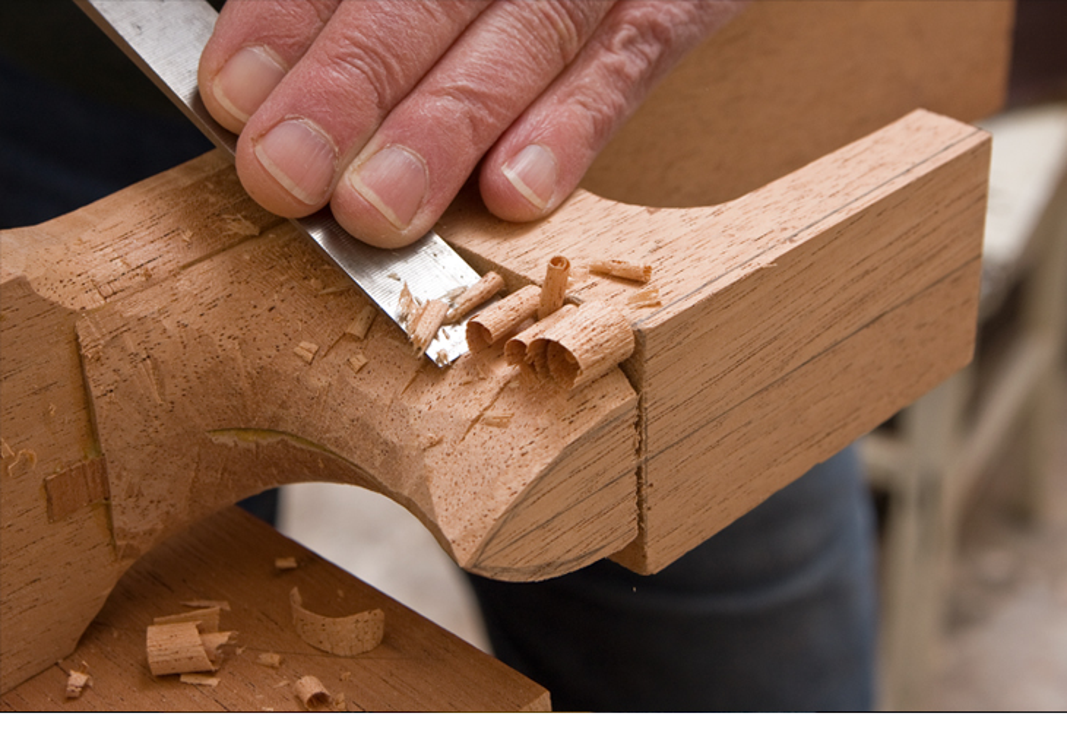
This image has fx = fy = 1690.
I need to know: is the spot at pixel (x=769, y=539) nearer the camera than the wood shaving at (x=338, y=628) is? Answer: no
Which is nearer in depth, the spot at pixel (x=712, y=149) or the spot at pixel (x=126, y=349)? Answer: spot at pixel (x=126, y=349)
How much distance separates the camera from the spot at pixel (x=487, y=10) in centimetres? Number only. Answer: 34.9
Judging from the image, how far is the wood shaving at (x=338, y=628) from the spot at pixel (x=126, y=349) in centimetres? Number only. Answer: 6.6
Could you work out the distance between the spot at pixel (x=769, y=539) and the spot at pixel (x=487, y=10) in centimetres? Number only. Answer: 19.3
